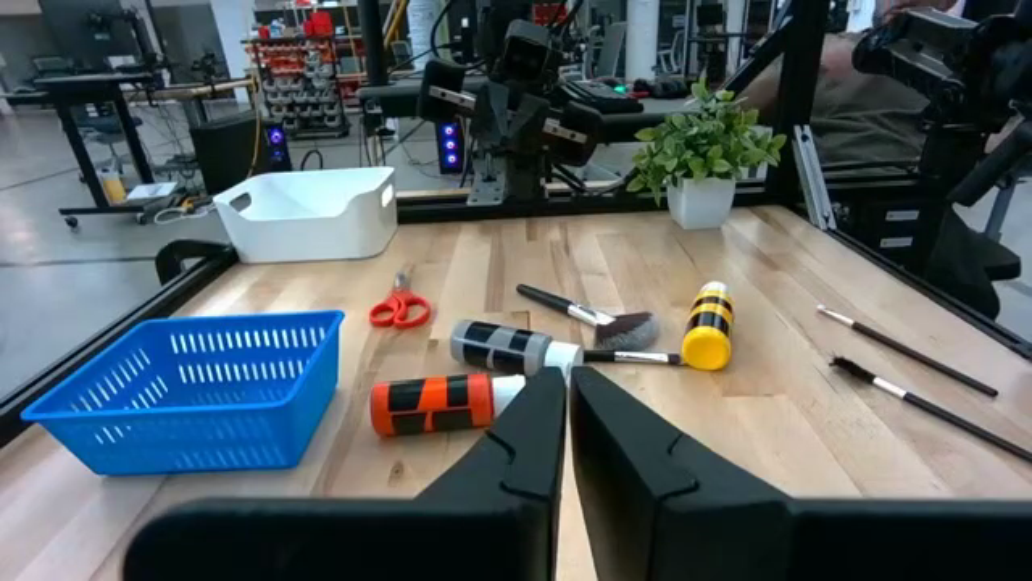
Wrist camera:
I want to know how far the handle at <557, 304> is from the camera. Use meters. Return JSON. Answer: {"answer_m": 0.48}
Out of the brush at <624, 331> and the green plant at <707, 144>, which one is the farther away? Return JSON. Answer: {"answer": "green plant"}
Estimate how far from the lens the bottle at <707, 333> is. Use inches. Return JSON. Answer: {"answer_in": 15}
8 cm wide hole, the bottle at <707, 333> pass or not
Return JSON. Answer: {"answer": true}
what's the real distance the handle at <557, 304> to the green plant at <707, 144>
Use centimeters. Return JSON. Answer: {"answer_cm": 28}
